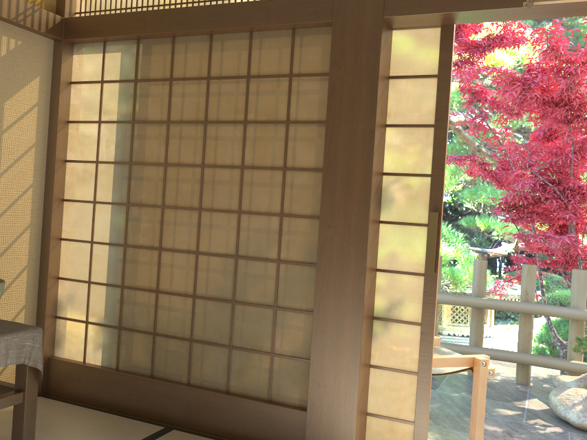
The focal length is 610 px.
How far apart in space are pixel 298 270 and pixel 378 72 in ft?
3.58

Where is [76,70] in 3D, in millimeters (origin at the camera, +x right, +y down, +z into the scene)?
(-1383, -951, 3840)

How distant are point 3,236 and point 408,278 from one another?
2.33m

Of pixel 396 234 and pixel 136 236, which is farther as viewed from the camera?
pixel 136 236

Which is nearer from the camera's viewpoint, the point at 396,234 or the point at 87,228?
the point at 396,234

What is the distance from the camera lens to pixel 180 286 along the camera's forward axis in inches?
138

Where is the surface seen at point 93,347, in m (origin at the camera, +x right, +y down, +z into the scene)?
(-1.23, 0.79, 3.76)

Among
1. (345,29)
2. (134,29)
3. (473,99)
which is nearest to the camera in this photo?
(345,29)

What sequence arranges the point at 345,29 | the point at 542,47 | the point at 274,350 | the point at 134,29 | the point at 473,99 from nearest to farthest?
the point at 345,29
the point at 274,350
the point at 134,29
the point at 542,47
the point at 473,99

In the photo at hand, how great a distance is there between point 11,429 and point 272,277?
159 centimetres

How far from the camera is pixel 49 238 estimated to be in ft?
12.4

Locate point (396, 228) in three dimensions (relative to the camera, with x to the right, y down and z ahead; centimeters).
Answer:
(53, 4, 314)

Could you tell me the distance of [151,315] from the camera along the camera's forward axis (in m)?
3.59

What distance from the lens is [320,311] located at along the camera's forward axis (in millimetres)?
3080

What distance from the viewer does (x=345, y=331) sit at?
119 inches

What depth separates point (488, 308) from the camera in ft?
17.5

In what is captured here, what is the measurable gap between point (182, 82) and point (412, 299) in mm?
1788

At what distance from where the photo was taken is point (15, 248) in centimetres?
363

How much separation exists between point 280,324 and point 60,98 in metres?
1.98

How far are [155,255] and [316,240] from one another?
1024 mm

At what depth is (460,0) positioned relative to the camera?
283cm

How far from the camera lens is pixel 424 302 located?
10.1ft

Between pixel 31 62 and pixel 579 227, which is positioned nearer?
pixel 31 62
